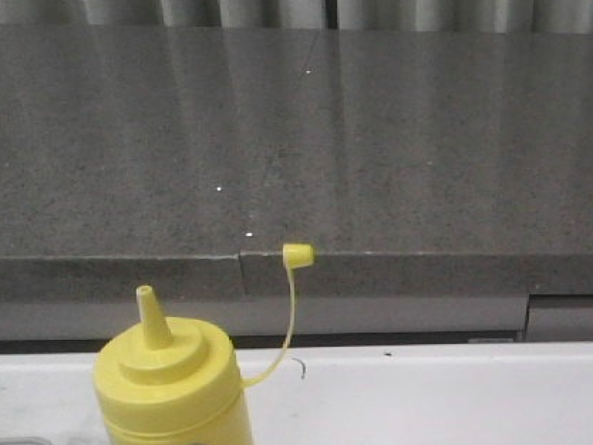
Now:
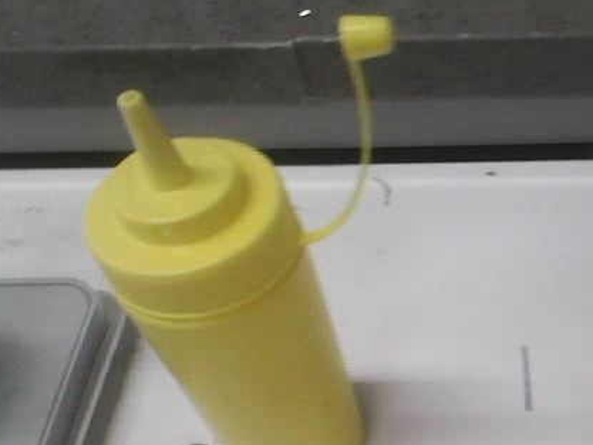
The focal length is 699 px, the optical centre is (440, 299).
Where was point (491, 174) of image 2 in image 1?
[388, 354]
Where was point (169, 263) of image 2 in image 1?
[153, 396]
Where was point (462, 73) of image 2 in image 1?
[366, 278]
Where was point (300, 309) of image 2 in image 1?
[237, 435]
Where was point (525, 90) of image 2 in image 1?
[414, 291]
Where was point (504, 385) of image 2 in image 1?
out of view
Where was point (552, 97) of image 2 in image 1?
[435, 297]
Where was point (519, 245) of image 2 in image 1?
[411, 408]
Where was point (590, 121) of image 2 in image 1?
[466, 315]
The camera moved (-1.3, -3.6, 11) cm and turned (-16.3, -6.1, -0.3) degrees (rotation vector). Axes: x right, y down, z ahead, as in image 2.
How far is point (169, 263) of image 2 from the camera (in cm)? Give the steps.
In image 1: (153, 396)
Lens distortion: small
Without the rotation = (153, 396) rotated by (16.3, 6.1, 0.3) degrees = (237, 194)
Parallax in y = 194 - 263 = -69 px
Pixels from centre = 194 - 299 = -105 px
Depth = (focal length * move down - pixels from centre * move ahead) / parallax = (699 * (-3.6) - (-105) * 11) / (-69) = (-2516.4 - (-1155)) / (-69) = -1361.4 / (-69) = 19.7 cm
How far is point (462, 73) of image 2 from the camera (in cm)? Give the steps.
In image 1: (366, 278)
Lens distortion: small
Without the rotation = (366, 278) rotated by (16.3, 6.1, 0.3) degrees = (440, 72)
Parallax in x = 440 - 462 = -22 px
Pixels from centre = 440 - 440 = 0 px
Depth = (focal length * move right - pixels from centre * move ahead) / parallax = (699 * (-1.3) - 0 * 11) / (-22) = (-908.7 - 0) / (-22) = -908.7 / (-22) = 41.3 cm
